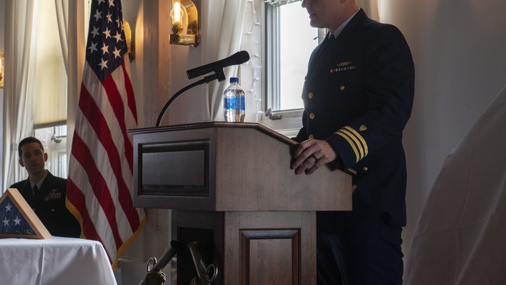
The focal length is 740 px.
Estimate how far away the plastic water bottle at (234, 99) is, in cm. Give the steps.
Edge pixels: (234, 77), (234, 122)
Real size parallel to the image plane ≈ 23.3 cm
Apparent size = 122 - 77 = 45 px
Depth = focal length × real size / apparent size = 740 × 23.3 / 45 = 383.2 cm
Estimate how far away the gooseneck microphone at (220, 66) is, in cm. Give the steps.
Edge pixels: (188, 79), (249, 56)
Real size parallel to the image plane ≈ 20.3 cm
Apparent size = √((249 - 188)² + (79 - 56)²) = 65 px
Depth = focal length × real size / apparent size = 740 × 20.3 / 65 = 231.1 cm
